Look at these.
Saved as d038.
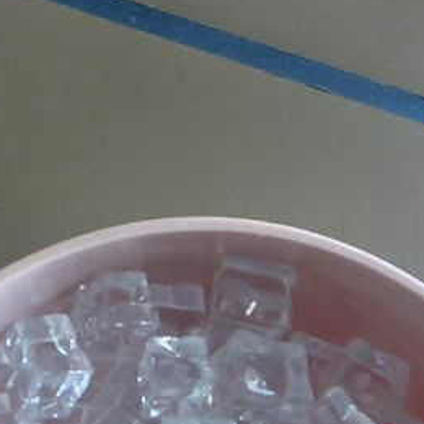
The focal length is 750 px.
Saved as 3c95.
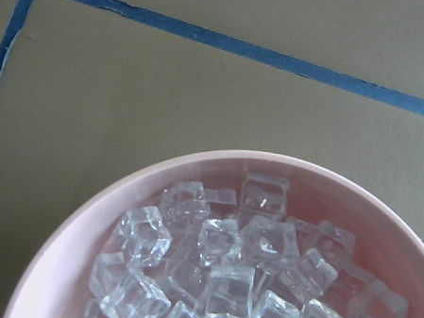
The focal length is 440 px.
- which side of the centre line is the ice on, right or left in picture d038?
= left
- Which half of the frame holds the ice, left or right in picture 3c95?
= left
